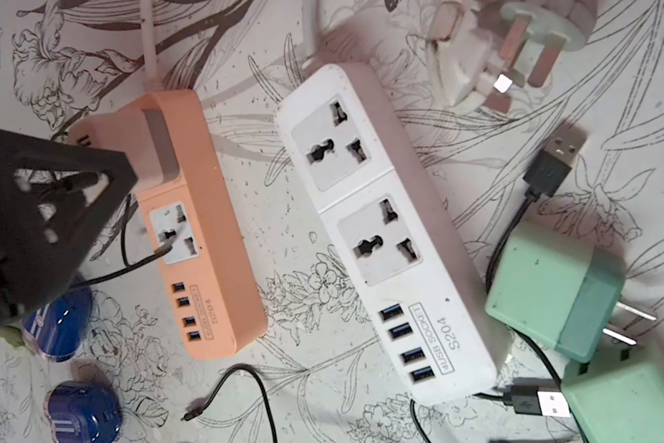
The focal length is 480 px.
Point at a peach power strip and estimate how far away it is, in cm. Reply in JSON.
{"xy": [159, 129], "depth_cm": 28.0}
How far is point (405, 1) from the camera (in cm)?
23.3
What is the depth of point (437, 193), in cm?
24.1
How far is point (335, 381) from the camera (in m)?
0.302
